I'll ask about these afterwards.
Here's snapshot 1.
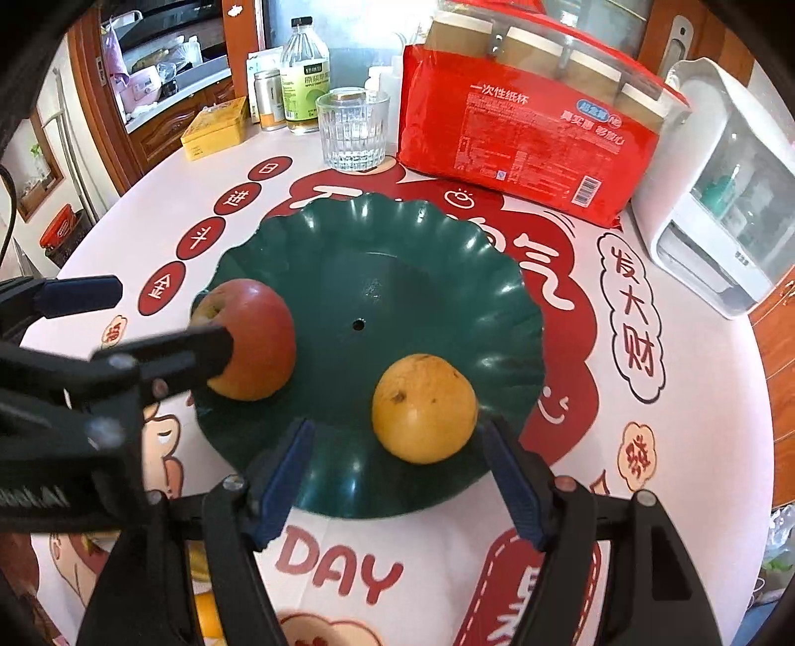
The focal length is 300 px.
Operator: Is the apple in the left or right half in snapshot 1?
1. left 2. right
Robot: 1. left
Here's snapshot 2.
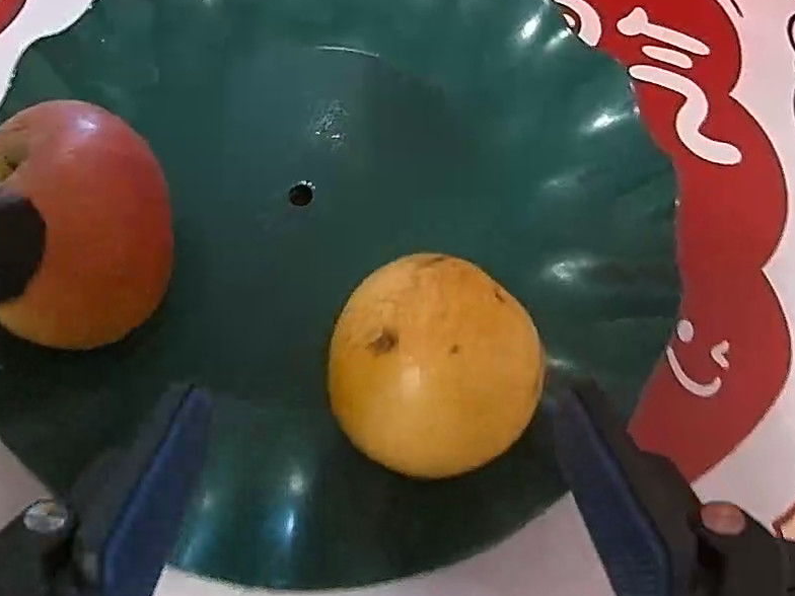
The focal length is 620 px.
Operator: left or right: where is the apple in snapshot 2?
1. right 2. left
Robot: 2. left
